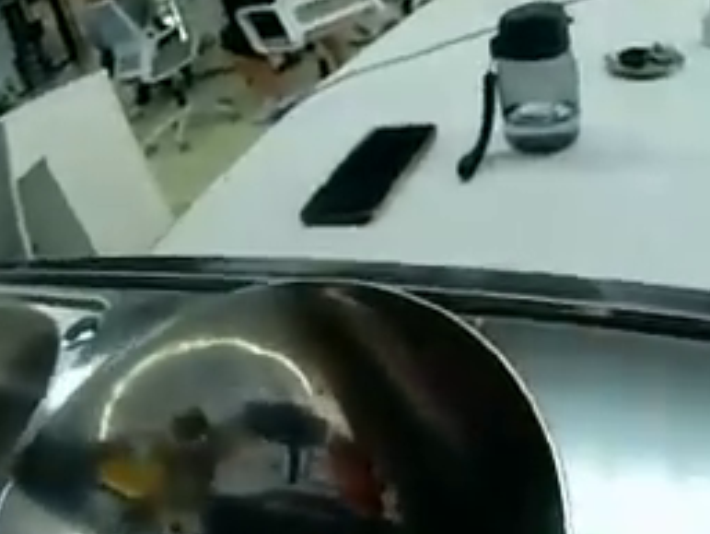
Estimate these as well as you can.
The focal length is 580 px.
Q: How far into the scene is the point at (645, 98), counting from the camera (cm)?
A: 55.6 cm.
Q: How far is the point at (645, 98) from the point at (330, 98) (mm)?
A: 398 mm.
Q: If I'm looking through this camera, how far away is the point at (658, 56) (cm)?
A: 60.2 cm.
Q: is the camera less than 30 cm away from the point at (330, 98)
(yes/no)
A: No.
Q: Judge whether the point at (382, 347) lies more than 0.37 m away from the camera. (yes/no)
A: No.
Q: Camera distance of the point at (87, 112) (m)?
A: 1.902 m.
